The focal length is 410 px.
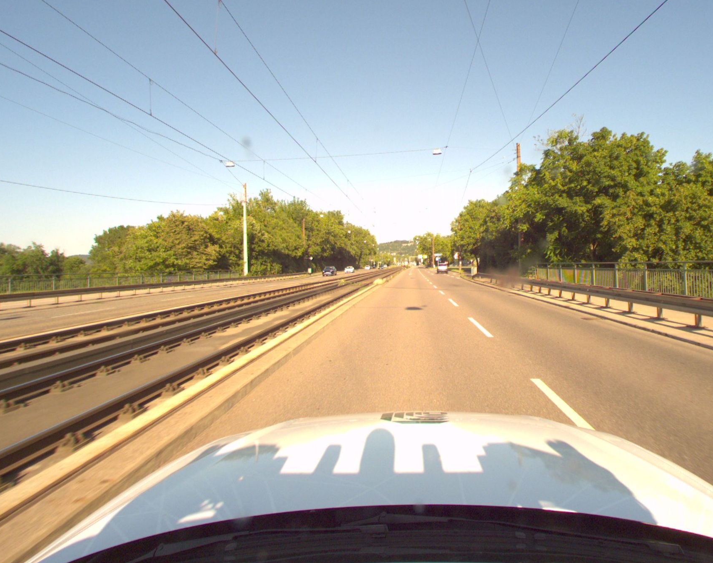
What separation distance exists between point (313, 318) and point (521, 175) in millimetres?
25287

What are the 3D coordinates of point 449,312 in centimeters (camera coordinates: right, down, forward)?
(287, 93, 1211)

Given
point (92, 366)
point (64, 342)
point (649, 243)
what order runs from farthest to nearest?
point (649, 243) > point (64, 342) > point (92, 366)

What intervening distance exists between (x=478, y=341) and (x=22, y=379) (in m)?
6.82

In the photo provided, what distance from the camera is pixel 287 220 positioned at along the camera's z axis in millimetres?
80223

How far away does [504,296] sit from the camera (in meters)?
17.7

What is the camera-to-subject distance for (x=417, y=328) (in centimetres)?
921

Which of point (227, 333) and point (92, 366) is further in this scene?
point (227, 333)

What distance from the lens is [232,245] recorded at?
53.0 meters

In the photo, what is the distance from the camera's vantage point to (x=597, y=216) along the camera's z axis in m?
26.1

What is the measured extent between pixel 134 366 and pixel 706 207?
24766 mm

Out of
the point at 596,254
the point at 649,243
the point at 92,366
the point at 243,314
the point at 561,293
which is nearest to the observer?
the point at 92,366

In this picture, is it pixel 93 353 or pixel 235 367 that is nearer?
pixel 235 367

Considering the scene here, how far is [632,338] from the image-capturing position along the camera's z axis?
7.47 meters

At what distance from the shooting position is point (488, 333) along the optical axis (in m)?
8.36

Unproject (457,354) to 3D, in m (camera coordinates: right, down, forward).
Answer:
(1.69, 1.19, 6.66)

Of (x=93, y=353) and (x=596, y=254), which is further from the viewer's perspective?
(x=596, y=254)

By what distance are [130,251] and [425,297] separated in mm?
37617

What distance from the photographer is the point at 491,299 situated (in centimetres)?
1622

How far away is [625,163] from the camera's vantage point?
23471 mm

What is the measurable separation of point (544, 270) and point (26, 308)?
28.4 metres

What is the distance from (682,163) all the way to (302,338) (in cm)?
2645

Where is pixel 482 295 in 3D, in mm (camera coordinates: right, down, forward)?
(5996, 664, 18588)
